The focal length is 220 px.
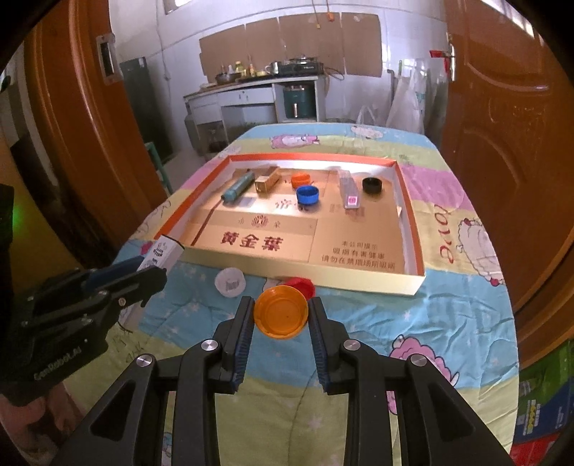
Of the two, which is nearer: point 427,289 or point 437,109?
point 427,289

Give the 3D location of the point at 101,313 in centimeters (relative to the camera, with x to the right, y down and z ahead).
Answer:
(-9.6, 3.6, 8.3)

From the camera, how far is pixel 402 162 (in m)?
0.37

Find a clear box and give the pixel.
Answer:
[349,188]

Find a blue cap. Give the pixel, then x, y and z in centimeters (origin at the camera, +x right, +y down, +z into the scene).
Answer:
(307,195), at (3.3, -6.8, 29.7)

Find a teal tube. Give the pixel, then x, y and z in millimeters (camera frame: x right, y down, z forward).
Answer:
(238, 185), at (-69, -90, 322)

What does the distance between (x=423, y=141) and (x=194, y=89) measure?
249.4 cm

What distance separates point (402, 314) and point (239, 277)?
15.8 centimetres

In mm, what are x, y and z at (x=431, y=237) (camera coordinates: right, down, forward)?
(183, -10, 230)

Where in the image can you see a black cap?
(371,185)

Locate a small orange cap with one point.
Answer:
(300, 179)

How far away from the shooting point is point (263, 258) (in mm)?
200

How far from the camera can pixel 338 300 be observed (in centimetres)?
19.2

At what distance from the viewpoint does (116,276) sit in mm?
132

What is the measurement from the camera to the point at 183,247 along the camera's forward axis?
6.05 inches

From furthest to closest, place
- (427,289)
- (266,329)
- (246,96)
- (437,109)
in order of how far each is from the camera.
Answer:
(246,96) > (437,109) > (427,289) > (266,329)

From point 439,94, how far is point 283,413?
1.80m

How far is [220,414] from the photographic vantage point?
13.3 centimetres

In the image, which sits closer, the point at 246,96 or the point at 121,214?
the point at 121,214

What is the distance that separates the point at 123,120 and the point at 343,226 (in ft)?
1.21

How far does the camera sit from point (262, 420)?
0.13 m

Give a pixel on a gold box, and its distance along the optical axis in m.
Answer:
[267, 181], 0.318 m

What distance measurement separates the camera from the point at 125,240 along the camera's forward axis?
303 mm
